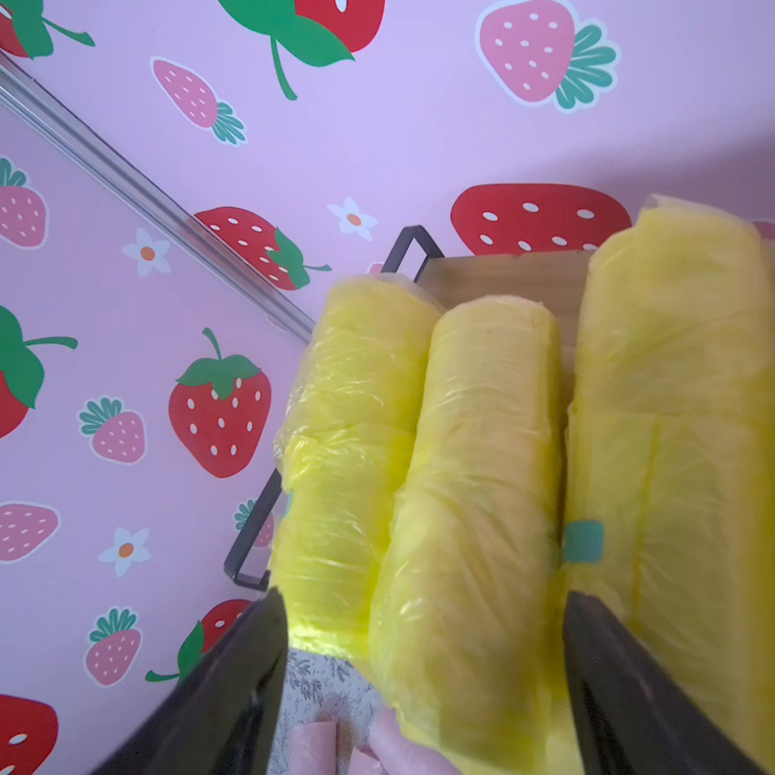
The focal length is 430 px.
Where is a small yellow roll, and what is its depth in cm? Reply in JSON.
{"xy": [460, 604], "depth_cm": 10.6}
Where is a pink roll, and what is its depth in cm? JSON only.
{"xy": [310, 741], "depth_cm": 49.2}
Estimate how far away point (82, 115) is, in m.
0.530
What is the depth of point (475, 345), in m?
0.151
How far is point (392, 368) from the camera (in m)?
0.175
